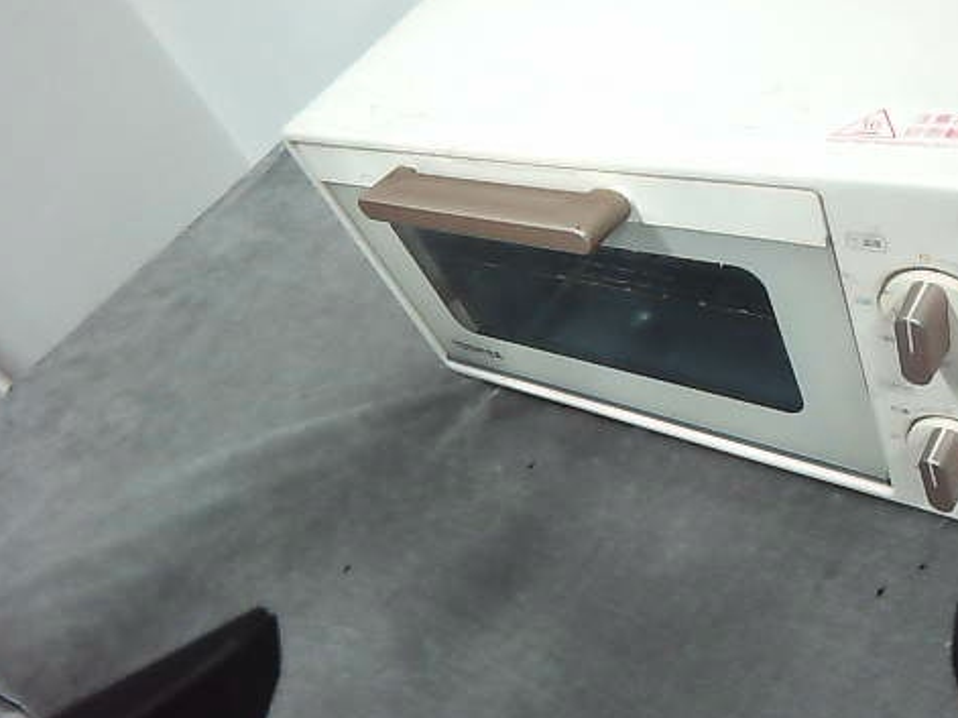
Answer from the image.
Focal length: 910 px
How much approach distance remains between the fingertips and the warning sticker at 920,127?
187 millimeters.

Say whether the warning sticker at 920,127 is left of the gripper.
No.

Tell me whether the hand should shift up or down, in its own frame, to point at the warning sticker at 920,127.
Up.

